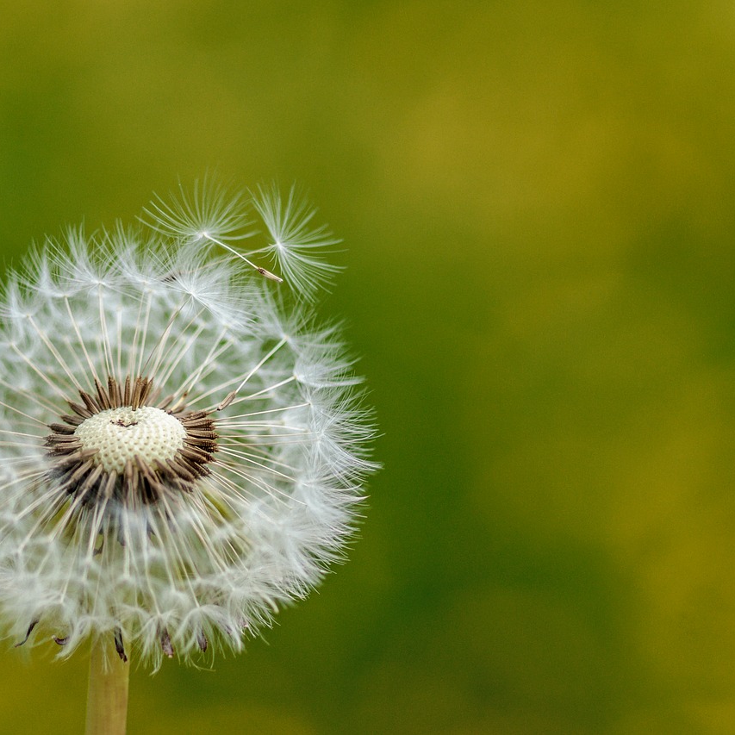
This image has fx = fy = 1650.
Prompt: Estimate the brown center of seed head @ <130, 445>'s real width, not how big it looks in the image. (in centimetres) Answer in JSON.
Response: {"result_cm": 1.6}

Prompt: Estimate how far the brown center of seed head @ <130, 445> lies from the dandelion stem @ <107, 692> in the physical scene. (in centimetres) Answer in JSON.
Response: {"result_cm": 2.3}

